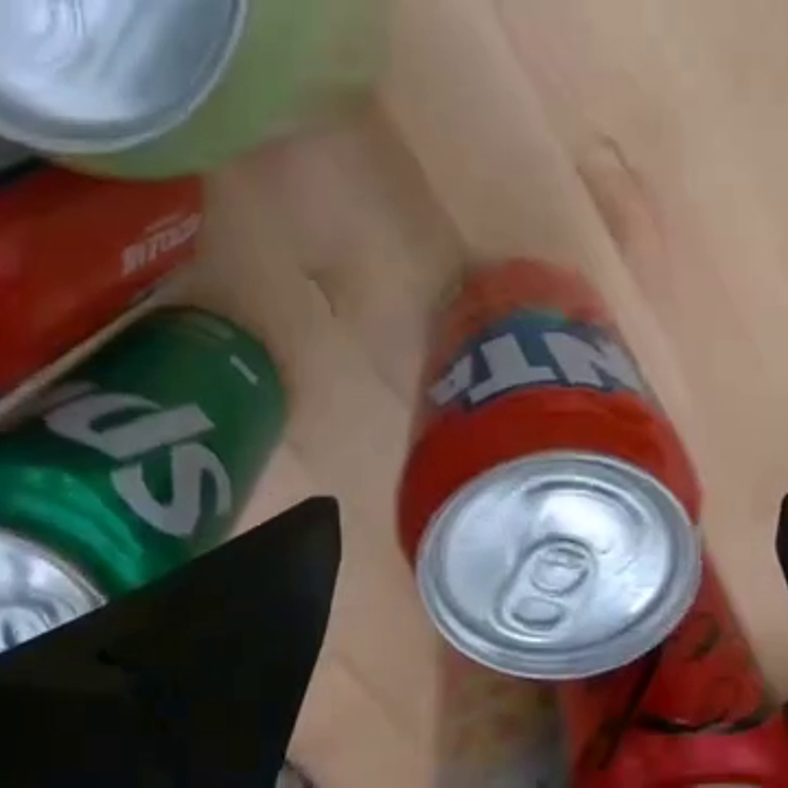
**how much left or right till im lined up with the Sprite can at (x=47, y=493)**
Best guess: 9.7 centimetres to the left.

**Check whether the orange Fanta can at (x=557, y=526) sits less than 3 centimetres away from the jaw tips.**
yes

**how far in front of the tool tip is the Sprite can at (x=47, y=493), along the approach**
Looks like 2.3 centimetres.

